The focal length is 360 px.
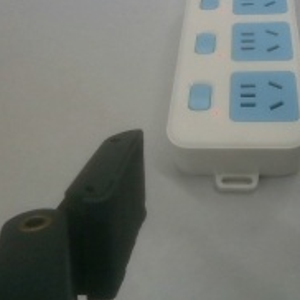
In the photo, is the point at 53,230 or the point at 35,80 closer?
the point at 53,230

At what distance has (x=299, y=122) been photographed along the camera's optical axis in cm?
16.5

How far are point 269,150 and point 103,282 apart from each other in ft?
0.367

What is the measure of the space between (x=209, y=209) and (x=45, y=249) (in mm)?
129

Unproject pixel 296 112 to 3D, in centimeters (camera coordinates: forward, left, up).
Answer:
(16.8, -7.2, 1.8)

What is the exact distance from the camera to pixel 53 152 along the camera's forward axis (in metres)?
0.225

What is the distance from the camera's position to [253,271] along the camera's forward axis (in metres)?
0.162

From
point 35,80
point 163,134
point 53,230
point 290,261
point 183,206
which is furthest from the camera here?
point 35,80

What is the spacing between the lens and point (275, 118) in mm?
169

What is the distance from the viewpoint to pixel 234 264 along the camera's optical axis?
0.544ft

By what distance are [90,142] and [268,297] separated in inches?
5.14

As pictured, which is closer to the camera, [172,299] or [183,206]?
[172,299]

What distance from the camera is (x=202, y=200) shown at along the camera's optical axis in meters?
0.187

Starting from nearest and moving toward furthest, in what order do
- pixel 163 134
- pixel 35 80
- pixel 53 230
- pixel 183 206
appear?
pixel 53 230 < pixel 183 206 < pixel 163 134 < pixel 35 80

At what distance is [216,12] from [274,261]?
153 millimetres

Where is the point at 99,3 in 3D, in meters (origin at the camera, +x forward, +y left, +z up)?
(0.301, 0.041, 0.122)

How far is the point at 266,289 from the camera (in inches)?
6.18

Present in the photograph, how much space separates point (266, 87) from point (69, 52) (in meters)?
0.157

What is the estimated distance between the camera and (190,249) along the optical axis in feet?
0.572

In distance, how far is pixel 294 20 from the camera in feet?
0.665

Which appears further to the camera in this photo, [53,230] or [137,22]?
[137,22]

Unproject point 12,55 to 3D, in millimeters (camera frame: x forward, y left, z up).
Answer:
(284, 103, 72)

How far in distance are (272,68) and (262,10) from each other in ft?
0.168
